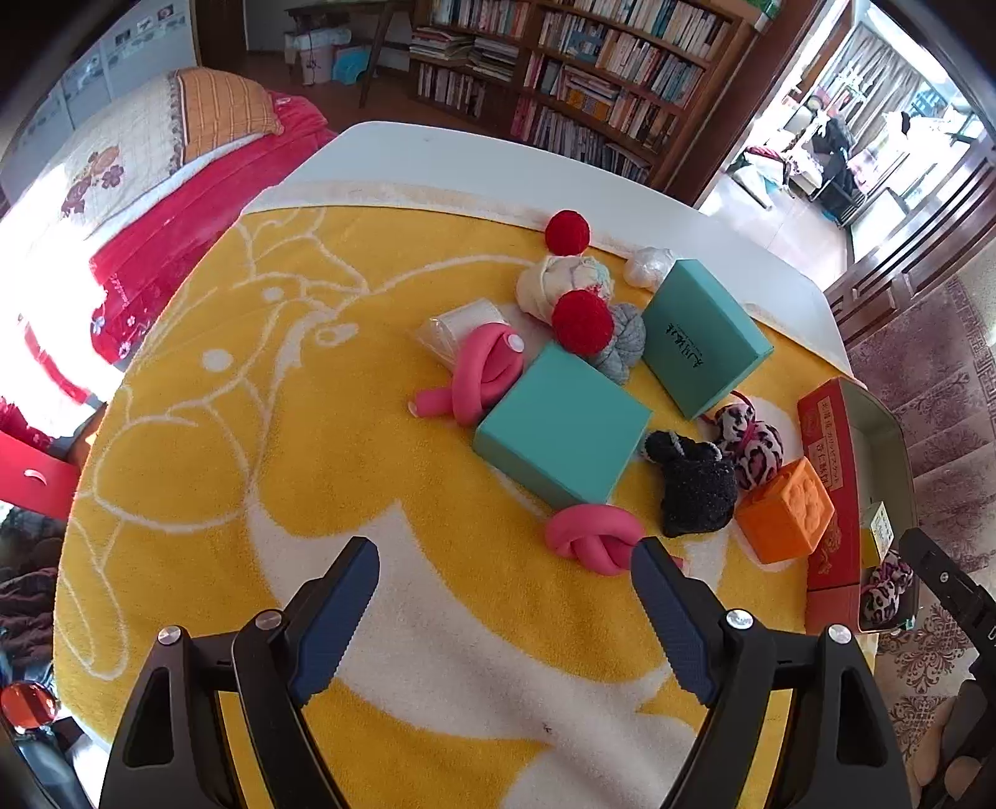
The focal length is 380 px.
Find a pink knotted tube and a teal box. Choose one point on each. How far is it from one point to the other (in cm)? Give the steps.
Pink knotted tube: pixel (489, 361), depth ≈ 21.4 cm
Teal box: pixel (565, 430), depth ≈ 21.3 cm
Gap across the image ≈ 5.8 cm
Depth gap = 21.4 − 21.3 = 0.1 cm
Distance = √(gap across the image² + depth gap²) = √(5.8² + 0.1²) = 5.8 cm
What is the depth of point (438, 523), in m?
0.211
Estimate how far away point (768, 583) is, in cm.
23.3
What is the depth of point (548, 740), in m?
0.169
